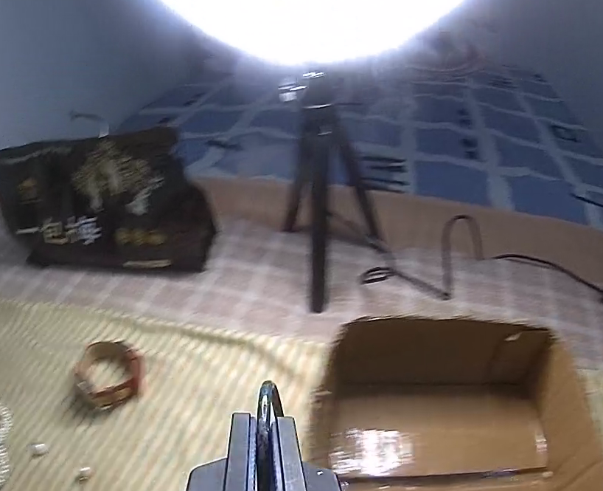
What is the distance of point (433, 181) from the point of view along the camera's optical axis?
2.067ft

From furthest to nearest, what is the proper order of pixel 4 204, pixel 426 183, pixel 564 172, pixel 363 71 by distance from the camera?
1. pixel 363 71
2. pixel 564 172
3. pixel 426 183
4. pixel 4 204

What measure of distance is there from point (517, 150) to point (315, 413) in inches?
26.79

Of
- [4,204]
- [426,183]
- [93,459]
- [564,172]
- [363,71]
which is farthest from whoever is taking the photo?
[363,71]

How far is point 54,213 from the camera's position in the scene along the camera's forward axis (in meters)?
0.430

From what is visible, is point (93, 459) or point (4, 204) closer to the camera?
point (93, 459)

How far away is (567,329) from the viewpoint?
37.3cm

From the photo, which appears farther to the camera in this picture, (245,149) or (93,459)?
(245,149)

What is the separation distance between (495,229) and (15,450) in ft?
1.763

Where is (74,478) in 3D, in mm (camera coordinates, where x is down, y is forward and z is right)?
(162, 261, -160)

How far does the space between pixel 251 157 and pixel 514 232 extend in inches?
15.46

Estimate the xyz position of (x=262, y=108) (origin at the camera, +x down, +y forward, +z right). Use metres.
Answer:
(-0.271, 0.870, -0.072)

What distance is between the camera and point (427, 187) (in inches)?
23.99

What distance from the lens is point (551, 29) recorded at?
1.256m

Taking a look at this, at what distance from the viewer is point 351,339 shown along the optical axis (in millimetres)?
301

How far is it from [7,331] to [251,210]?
30.7 centimetres

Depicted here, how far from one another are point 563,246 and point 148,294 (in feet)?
1.543

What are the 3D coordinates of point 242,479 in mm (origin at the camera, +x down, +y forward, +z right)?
(49, 85, -12)

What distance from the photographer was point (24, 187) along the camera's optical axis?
0.421 metres

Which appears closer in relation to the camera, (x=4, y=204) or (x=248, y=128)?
(x=4, y=204)

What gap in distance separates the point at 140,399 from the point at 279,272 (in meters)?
0.187

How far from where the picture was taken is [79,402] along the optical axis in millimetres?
317

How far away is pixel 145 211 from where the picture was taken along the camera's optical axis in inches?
16.39
